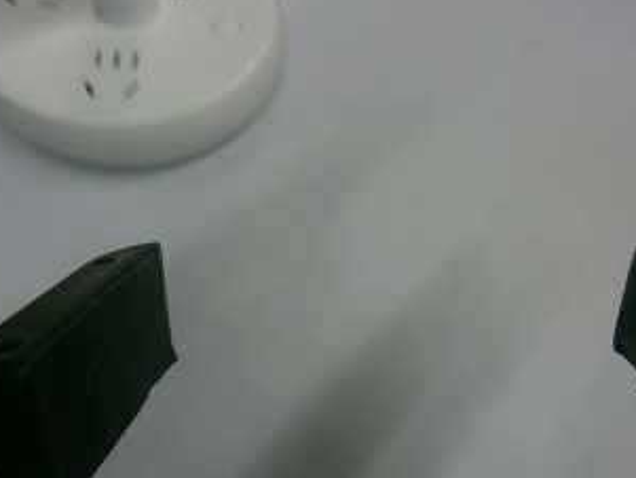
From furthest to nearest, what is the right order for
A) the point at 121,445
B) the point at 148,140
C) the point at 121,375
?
the point at 148,140
the point at 121,445
the point at 121,375

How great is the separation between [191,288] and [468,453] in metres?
0.110

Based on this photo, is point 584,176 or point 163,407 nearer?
point 163,407

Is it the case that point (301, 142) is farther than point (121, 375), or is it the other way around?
point (301, 142)

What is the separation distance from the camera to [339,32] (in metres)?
0.228

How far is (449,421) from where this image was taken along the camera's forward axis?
0.151 metres

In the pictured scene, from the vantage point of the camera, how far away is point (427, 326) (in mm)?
165

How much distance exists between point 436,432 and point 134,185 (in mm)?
144

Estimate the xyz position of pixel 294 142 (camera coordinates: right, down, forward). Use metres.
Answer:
(-0.010, -0.041, 0.197)

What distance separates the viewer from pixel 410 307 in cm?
16.8

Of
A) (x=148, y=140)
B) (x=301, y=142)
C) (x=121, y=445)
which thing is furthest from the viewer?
(x=301, y=142)

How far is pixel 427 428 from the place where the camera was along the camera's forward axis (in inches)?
5.91

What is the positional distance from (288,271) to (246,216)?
28 millimetres

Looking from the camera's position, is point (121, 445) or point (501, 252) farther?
point (501, 252)

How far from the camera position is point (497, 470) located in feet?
0.477

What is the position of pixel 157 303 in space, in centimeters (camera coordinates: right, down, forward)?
(-2.9, 1.2, 8.6)

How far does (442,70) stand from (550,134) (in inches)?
2.35

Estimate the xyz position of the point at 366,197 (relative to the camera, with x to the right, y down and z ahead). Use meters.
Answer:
(0.020, -0.017, 0.187)

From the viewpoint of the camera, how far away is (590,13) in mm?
249

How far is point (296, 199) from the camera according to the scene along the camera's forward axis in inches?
7.29

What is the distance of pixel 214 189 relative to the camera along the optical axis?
7.28 inches

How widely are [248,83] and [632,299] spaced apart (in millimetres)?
147

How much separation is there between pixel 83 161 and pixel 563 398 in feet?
0.663
